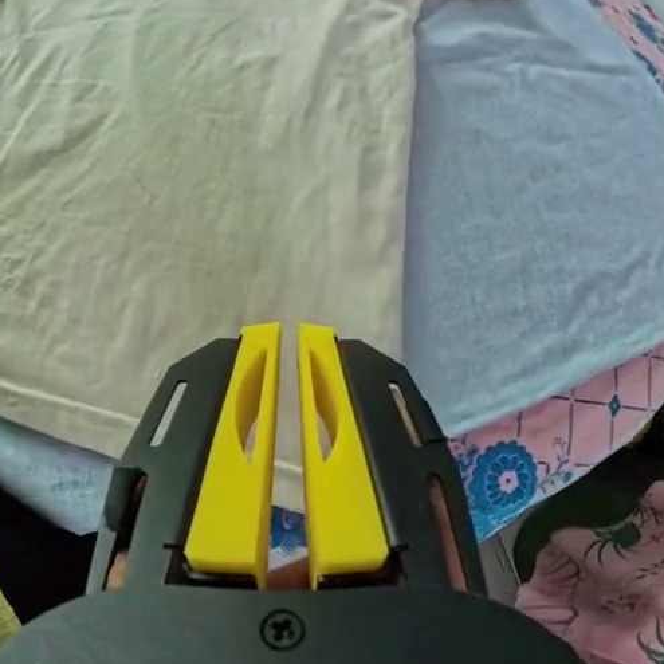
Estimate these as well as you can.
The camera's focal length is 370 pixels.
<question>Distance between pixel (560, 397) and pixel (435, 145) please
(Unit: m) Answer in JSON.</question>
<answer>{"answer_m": 0.228}</answer>
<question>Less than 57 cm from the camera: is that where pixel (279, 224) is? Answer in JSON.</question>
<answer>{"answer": true}</answer>
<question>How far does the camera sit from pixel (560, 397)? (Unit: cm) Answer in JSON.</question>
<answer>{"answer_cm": 26.6}</answer>
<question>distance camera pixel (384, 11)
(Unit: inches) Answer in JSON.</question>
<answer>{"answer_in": 12.2}</answer>
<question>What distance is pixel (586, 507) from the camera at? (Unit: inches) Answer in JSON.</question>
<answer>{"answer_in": 37.9}</answer>
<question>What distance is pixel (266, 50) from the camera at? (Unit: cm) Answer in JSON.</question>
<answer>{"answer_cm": 28.8}</answer>
